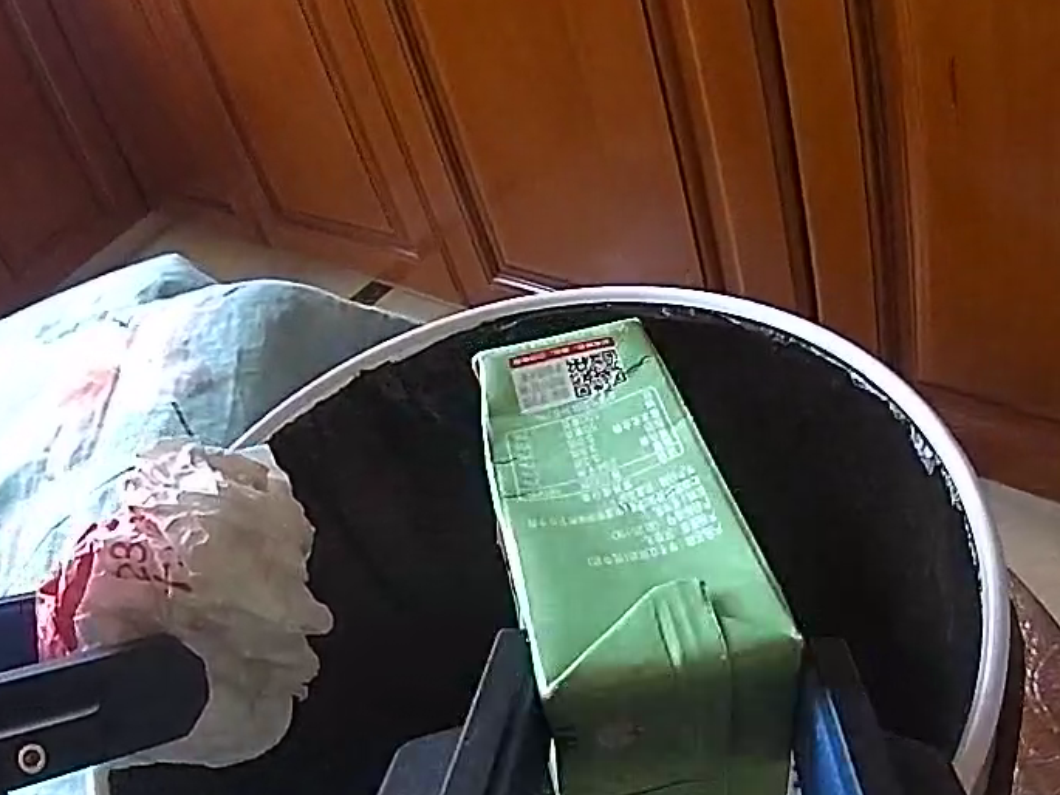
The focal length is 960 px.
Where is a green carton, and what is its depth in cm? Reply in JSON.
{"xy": [663, 639], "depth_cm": 11.4}
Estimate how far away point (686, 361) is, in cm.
25.2
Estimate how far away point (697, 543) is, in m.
0.128
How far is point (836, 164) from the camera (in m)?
0.640
